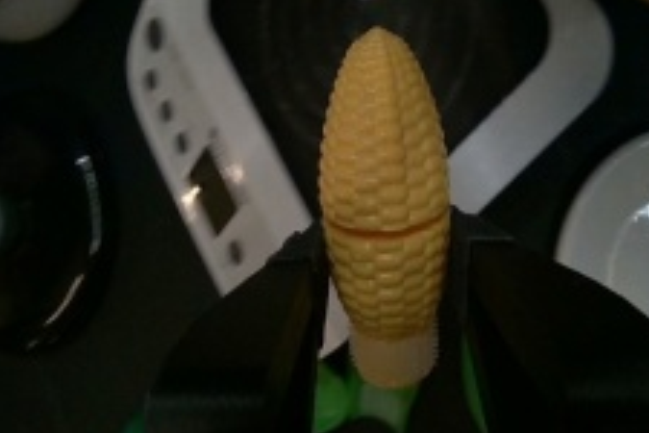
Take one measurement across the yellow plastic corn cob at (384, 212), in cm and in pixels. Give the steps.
Actual size ≈ 3.5 cm
Edges: (321, 212), (448, 212)
Apparent size = 448 - 321 = 127 px
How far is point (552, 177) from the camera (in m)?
0.209
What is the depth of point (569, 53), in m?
0.207
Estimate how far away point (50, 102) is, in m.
0.254
